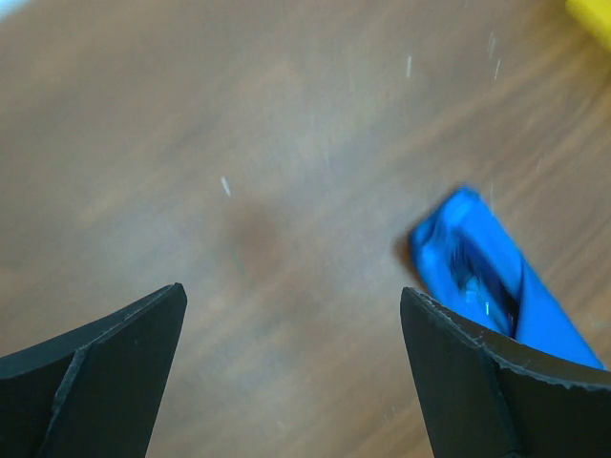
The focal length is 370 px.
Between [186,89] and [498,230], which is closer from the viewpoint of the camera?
[186,89]

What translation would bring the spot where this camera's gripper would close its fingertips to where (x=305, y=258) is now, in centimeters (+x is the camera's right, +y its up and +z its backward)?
(0.2, 0.2, -18.0)

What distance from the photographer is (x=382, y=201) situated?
33.6 cm

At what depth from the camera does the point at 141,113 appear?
0.30m

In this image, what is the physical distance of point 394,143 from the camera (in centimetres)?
33.4

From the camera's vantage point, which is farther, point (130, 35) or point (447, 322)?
point (130, 35)

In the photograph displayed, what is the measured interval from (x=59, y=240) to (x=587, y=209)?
19.10 inches

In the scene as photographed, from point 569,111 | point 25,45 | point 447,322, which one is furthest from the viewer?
point 569,111

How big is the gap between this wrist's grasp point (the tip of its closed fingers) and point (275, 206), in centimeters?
18.0

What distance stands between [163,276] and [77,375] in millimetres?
243

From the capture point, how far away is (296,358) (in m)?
0.33

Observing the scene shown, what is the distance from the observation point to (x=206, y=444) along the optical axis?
0.33 m

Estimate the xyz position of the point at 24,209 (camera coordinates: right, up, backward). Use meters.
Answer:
(-0.227, 0.018, -0.290)

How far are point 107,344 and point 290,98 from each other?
270 millimetres

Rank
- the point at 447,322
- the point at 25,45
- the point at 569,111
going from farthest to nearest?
1. the point at 569,111
2. the point at 25,45
3. the point at 447,322

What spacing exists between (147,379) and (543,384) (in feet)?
0.35

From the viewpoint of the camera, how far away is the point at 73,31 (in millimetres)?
288

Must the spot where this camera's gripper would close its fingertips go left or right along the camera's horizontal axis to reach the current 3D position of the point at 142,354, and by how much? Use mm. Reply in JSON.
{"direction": "left", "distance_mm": 42}

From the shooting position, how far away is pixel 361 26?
0.32 meters

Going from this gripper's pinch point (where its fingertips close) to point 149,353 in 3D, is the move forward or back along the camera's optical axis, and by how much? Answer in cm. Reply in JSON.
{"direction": "back", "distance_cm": 3.3}

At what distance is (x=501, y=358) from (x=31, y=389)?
9.2cm

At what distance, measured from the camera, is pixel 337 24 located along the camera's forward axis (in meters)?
0.32

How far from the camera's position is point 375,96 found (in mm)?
329

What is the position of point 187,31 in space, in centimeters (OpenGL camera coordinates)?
(-10.1, 16.4, -30.1)

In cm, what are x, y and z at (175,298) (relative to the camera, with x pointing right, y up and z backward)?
(-5.1, -2.5, -13.8)

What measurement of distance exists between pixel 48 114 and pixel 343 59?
24.4 cm

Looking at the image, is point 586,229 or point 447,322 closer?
point 447,322
